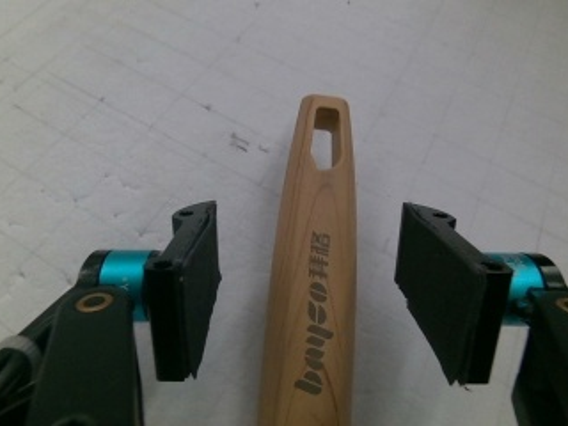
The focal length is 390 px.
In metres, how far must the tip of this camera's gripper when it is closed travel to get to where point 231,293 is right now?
0.029

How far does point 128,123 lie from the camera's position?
0.144 meters

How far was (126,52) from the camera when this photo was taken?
0.160 meters

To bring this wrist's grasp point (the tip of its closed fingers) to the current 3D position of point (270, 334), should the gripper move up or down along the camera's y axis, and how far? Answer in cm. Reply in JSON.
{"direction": "down", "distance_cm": 2.3}

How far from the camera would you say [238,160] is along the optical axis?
0.142 meters

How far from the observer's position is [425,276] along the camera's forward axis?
0.086 metres

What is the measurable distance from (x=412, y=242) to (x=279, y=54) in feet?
0.376

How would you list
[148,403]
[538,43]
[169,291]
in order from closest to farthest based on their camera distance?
[169,291], [148,403], [538,43]

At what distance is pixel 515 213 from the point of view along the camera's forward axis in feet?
0.477

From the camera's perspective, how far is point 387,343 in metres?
0.117

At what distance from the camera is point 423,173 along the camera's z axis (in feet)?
0.489

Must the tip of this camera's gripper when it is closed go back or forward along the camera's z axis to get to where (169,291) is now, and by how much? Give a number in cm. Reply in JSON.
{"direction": "back", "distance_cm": 4.7}

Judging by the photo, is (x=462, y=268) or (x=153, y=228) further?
(x=153, y=228)

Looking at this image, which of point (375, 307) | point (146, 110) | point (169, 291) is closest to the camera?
point (169, 291)

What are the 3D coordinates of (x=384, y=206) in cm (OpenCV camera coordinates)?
(3.6, -0.2, 14.0)

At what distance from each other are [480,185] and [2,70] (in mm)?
193

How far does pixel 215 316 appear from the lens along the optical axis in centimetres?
11.5

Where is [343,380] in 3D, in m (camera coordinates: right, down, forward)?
(0.013, 0.037, 0.085)

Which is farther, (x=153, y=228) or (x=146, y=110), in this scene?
(x=146, y=110)

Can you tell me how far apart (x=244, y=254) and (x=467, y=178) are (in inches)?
3.60

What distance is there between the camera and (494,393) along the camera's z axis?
115 mm

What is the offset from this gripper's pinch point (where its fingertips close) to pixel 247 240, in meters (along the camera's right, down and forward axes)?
(-0.018, 0.002, 0.014)

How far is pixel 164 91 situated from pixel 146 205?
52 mm

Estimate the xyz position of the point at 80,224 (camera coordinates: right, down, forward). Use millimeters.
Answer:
(-66, 4, 123)

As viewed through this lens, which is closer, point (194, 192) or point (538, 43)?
point (194, 192)

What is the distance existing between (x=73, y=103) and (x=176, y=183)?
5.5 cm

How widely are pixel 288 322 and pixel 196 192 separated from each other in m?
0.060
